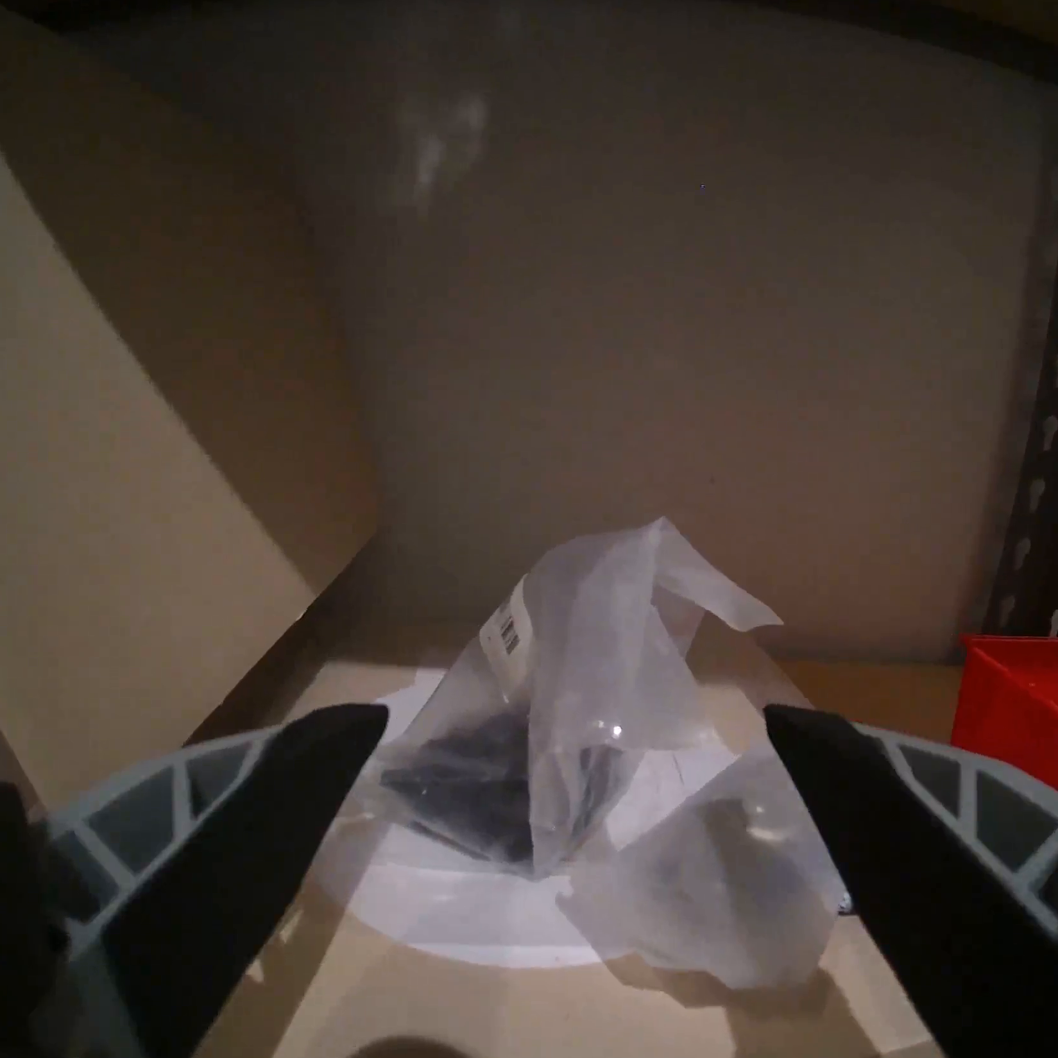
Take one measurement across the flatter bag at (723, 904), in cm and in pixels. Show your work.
Physical size ≈ 4.6 cm
Endpoints: (664, 818), (782, 989)
Size in pixels = √((782 - 664)² + (989 - 818)²) = 208 px
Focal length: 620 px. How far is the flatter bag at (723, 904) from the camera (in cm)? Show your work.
Distance = focal length · physical size / size in pixels = 620 · 4.6 / 208 = 13.7 cm
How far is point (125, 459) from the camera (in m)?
0.128
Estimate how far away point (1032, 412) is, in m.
0.345
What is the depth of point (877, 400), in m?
0.347
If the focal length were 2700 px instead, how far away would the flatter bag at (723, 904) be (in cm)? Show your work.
Distance = focal length · physical size / size in pixels = 2700 · 4.6 / 208 = 59.7 cm
